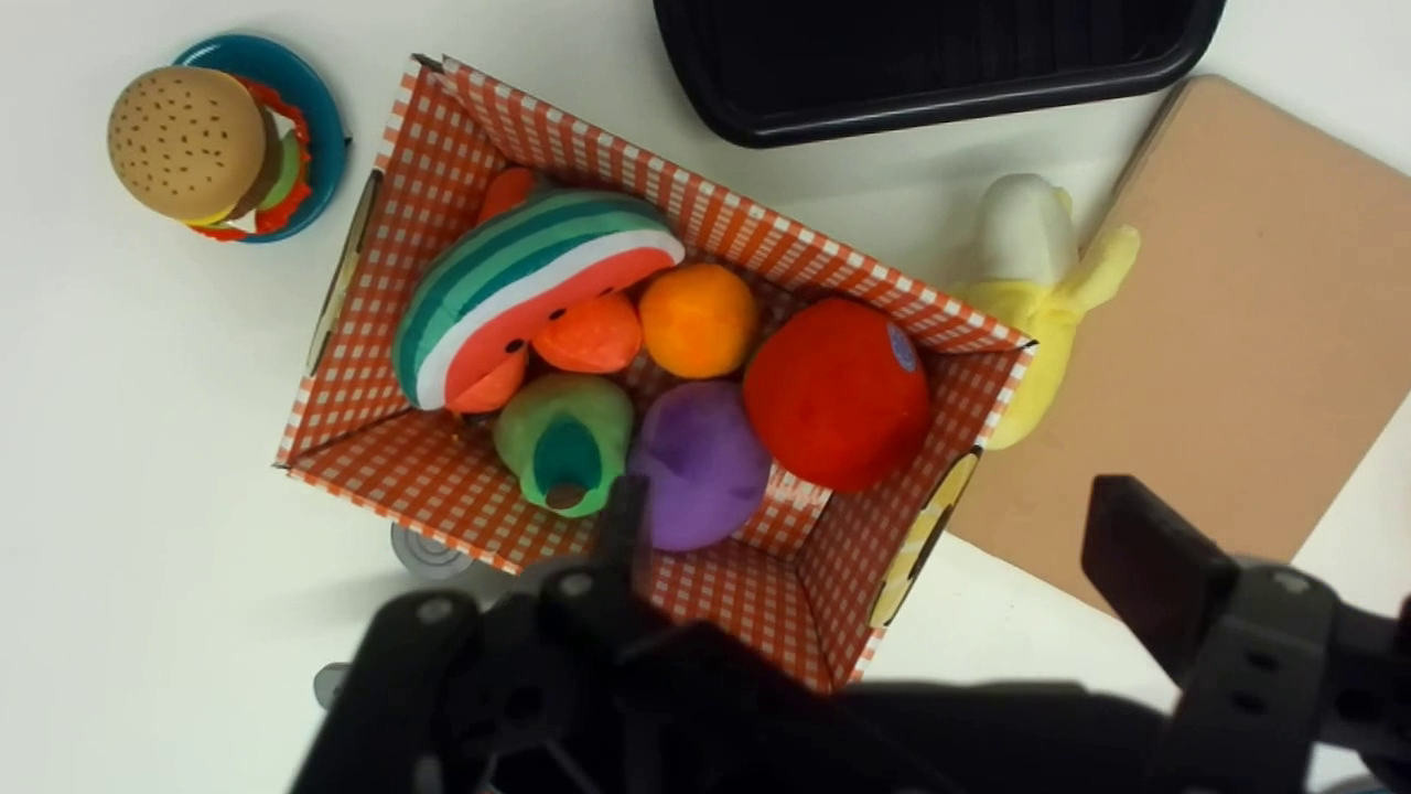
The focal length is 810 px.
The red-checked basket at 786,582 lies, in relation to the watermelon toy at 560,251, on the right side of it in the image.
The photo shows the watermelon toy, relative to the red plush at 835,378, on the left.
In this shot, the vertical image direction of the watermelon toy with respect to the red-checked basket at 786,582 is up.
